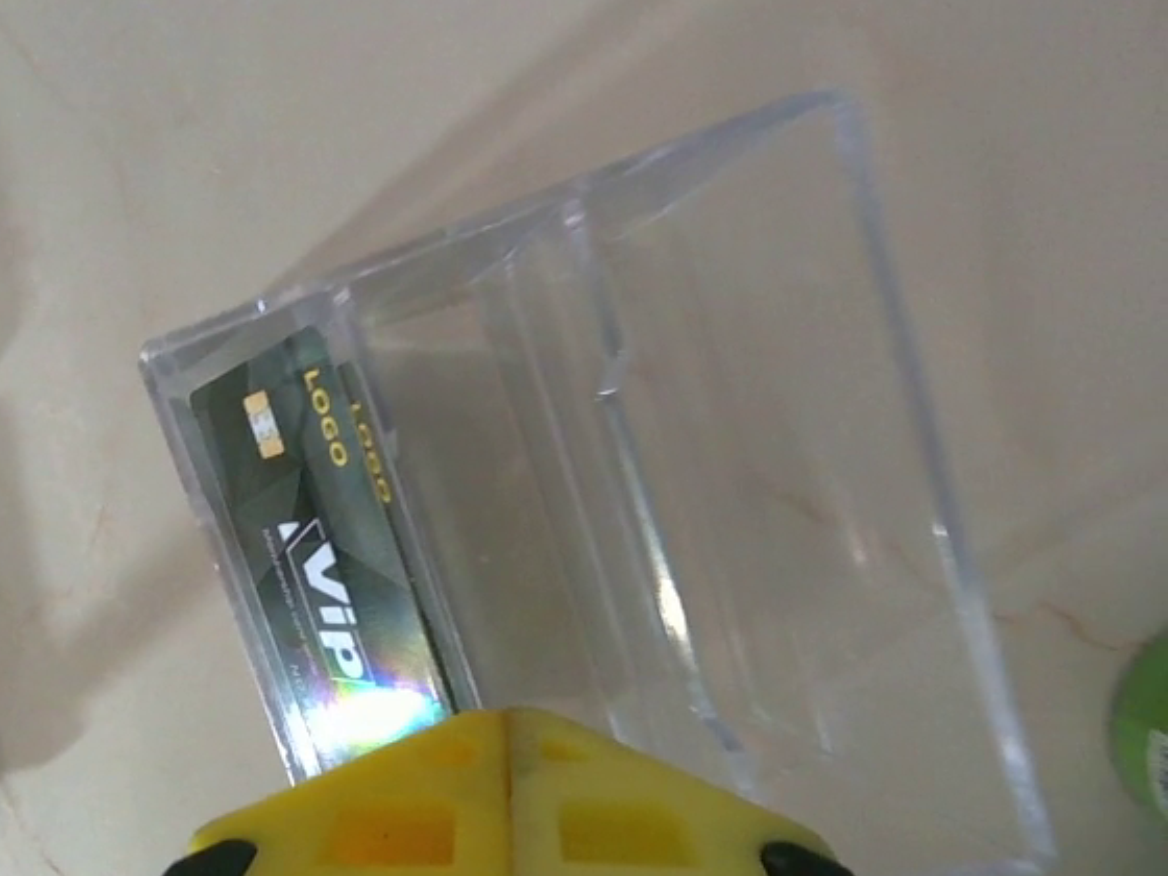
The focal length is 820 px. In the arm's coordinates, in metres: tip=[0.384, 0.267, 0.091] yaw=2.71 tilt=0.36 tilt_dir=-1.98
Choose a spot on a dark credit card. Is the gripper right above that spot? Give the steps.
Dark credit card: pixel (318, 564)
Where the gripper would land: (509, 587)
Offset right in the image: about -0.031 m
Offset up in the image: about 0.012 m
Image right, in the arm's axes = (cos(yaw), sin(yaw)) = (cos(2.71), sin(2.71)) = (-0.908, 0.418)
Image up, in the arm's axes = (-sin(yaw), cos(yaw)) = (-0.418, -0.908)
Move = offset right * image right + offset up * image up = -0.031 * (-0.908, 0.418) + 0.012 * (-0.418, -0.908) = (0.023, -0.024) m
Goal = tip + move = (0.384, 0.267) + (0.023, -0.024) = (0.407, 0.243) m
Length of the move = sqrt(0.023^2 + (-0.024)^2) = 0.033 m
Lined up (within 0.02 m)? 0.033 >= 0.02, so no
